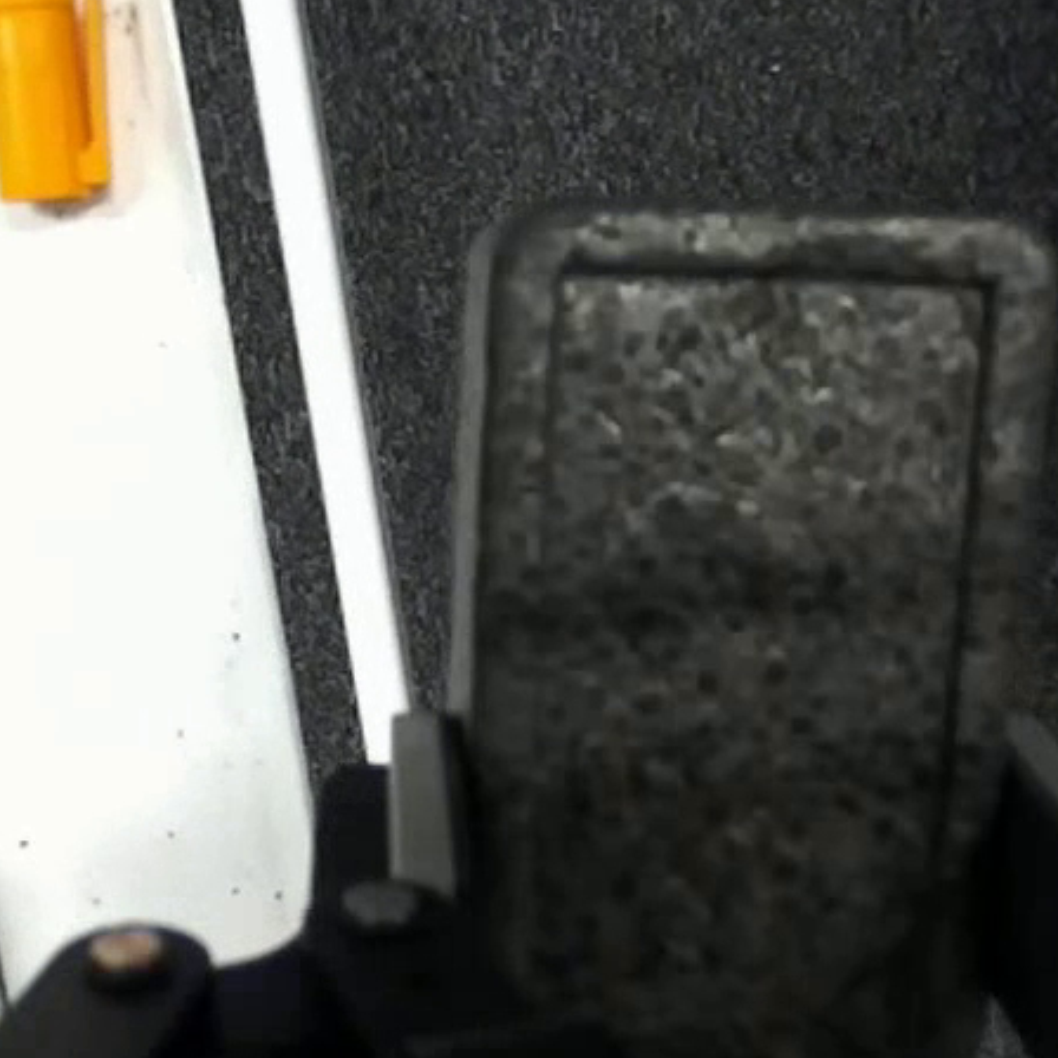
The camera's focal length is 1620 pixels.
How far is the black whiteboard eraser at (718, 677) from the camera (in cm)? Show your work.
Actual size ≈ 5.3 cm
Opposite edges: (448, 653), (1008, 703)
Size in the image = √((1008 − 448)² + (703 − 653)²) = 562 px
Distance from the camera = focal length × actual size / size in the image = 1620 × 5.3 / 562 = 15.3 cm
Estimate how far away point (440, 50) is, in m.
1.01
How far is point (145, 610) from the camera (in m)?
0.29
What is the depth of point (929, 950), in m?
0.15
